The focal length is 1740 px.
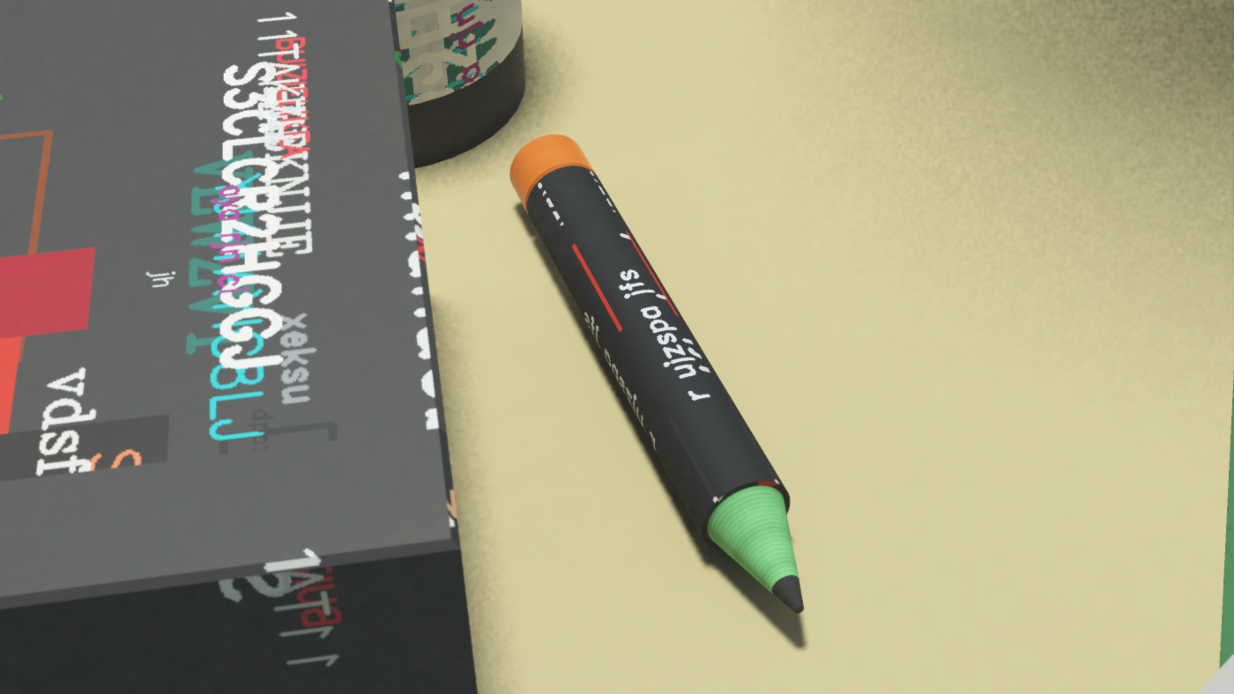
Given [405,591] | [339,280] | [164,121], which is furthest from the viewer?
[164,121]

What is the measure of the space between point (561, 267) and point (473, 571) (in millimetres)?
64

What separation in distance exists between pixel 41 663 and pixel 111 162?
0.227ft

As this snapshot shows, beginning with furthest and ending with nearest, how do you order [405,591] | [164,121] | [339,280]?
[164,121] → [339,280] → [405,591]

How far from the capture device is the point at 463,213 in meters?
0.330

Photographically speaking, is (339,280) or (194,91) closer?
(339,280)

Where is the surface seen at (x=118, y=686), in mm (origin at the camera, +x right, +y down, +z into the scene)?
(-49, 34, 172)

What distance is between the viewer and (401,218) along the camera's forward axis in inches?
7.98

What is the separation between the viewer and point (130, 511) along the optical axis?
170 mm

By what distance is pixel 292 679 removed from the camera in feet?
0.577

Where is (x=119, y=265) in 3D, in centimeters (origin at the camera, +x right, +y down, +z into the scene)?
(-5.7, -0.9, 19.7)

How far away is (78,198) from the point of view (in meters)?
0.207

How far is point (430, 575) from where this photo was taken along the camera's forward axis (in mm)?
168

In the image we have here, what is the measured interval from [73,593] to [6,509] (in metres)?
0.014

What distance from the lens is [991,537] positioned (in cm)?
26.8

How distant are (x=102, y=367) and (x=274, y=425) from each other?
2.2cm

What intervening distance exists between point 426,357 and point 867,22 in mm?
218

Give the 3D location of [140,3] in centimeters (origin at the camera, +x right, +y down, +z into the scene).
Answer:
(-6.5, -4.7, 23.8)

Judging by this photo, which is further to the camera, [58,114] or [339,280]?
[58,114]

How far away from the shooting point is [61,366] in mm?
185

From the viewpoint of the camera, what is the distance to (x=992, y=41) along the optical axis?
370 millimetres

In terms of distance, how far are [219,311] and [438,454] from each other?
0.034 meters

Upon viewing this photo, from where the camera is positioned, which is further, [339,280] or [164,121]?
[164,121]
